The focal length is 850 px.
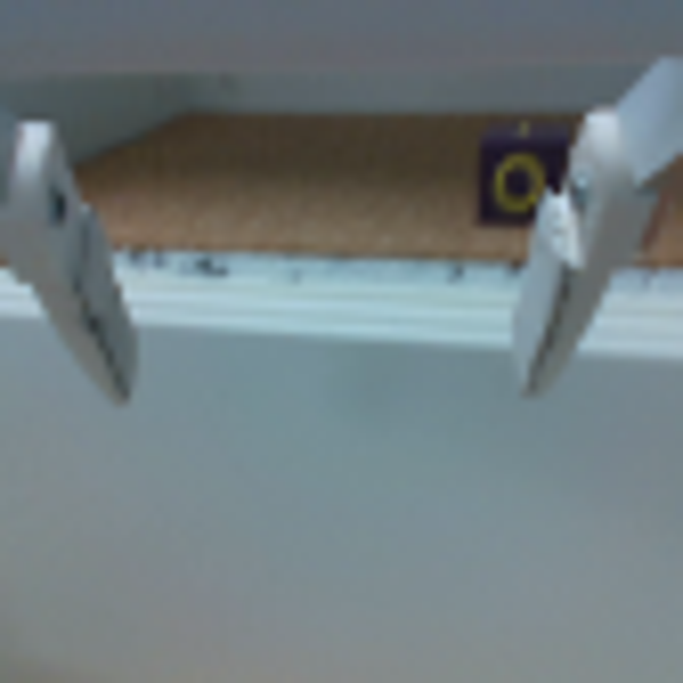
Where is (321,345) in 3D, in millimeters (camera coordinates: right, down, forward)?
(-10, 1, 307)

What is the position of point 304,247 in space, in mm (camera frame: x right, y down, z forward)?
(-19, -39, 354)

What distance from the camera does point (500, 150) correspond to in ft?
1.152

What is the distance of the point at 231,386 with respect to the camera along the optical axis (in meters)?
0.318

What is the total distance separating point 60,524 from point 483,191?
8.91 inches

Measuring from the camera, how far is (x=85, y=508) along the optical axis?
35.6 centimetres

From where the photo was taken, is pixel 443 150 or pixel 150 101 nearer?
pixel 443 150

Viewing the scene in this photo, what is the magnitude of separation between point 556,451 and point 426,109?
15.19 inches

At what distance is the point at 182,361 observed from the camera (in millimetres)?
319

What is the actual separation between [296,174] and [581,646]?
0.918ft

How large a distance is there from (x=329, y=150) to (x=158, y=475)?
26.0cm

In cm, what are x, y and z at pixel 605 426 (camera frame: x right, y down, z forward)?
(8.7, 2.9, 29.2)

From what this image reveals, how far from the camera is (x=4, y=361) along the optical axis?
334 mm

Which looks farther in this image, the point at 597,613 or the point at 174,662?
the point at 174,662

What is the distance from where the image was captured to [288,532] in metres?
0.339

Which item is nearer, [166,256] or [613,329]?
[613,329]

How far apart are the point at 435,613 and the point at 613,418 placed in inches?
4.36

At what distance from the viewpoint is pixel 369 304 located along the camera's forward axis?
328 mm

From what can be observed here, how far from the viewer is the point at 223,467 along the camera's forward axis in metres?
0.333

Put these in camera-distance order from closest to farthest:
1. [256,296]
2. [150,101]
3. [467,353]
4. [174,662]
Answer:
[467,353] < [256,296] < [174,662] < [150,101]

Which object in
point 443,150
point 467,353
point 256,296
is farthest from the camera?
point 443,150

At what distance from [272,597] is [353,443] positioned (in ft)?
0.280

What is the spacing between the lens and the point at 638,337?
29.1 centimetres
